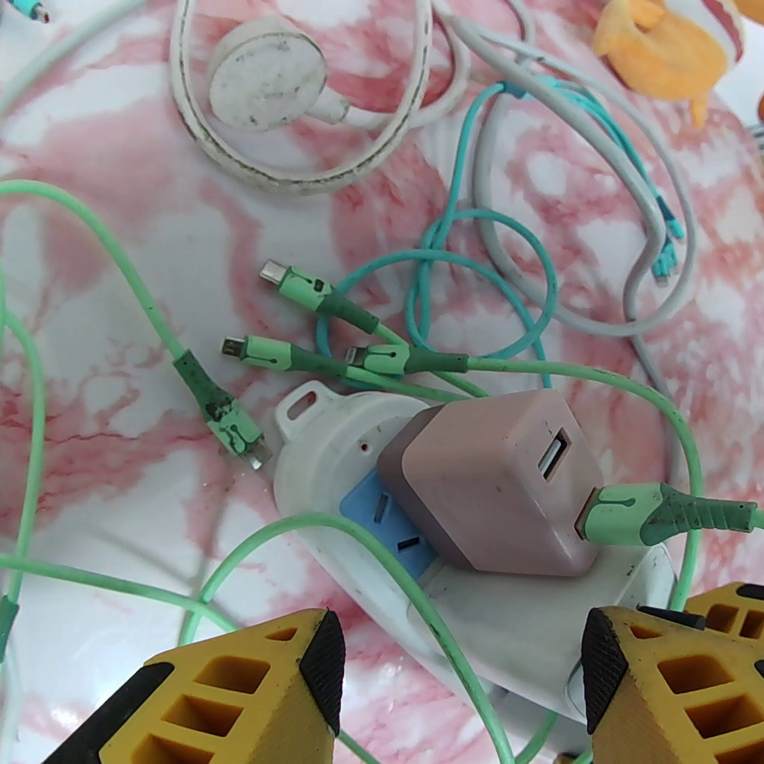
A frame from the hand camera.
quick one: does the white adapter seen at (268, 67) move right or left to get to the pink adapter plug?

right

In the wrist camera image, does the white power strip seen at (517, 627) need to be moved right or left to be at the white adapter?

left

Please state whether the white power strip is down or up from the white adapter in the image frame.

down

